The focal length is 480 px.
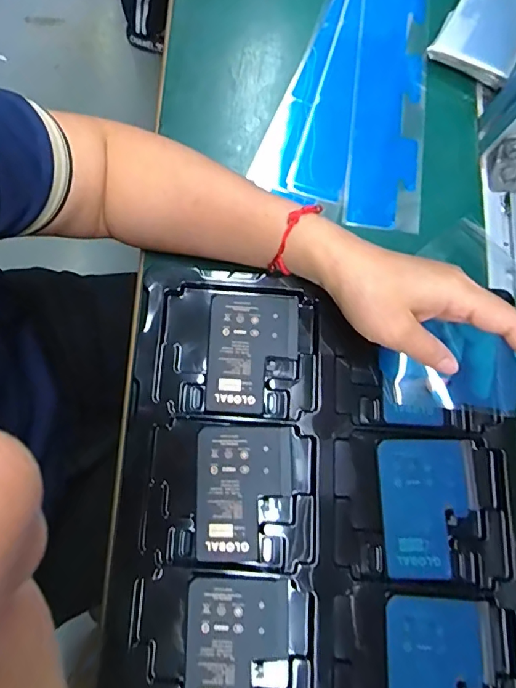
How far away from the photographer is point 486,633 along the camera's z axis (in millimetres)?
341

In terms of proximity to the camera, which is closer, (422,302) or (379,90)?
(422,302)

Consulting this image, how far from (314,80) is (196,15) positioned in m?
0.136

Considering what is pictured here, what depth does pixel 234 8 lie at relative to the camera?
0.457 m

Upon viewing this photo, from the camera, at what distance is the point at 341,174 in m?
0.437

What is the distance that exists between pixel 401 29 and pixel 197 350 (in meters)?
0.384

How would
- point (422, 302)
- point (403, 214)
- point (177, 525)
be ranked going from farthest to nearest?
point (403, 214) → point (177, 525) → point (422, 302)

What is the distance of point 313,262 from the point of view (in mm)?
325

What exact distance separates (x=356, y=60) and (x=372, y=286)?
283mm

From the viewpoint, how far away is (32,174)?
0.286 meters

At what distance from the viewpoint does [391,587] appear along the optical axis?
339 mm

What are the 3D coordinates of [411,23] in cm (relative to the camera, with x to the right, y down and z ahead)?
(15.0, -31.8, 47.0)

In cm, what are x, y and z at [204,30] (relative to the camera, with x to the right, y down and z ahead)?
(-5.3, -30.8, 44.8)

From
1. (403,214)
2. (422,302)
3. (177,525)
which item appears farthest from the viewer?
(403,214)

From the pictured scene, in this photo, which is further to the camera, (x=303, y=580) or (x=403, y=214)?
(x=403, y=214)

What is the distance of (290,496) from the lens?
34.4 centimetres

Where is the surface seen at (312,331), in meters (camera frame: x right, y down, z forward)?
(0.040, -0.010, 0.369)

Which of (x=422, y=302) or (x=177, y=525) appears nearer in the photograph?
(x=422, y=302)

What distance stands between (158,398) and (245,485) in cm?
8.7

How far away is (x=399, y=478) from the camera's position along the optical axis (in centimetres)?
35.2

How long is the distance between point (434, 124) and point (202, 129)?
0.719 ft

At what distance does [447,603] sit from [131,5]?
1315 millimetres

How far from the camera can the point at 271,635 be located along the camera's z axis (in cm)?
32.7
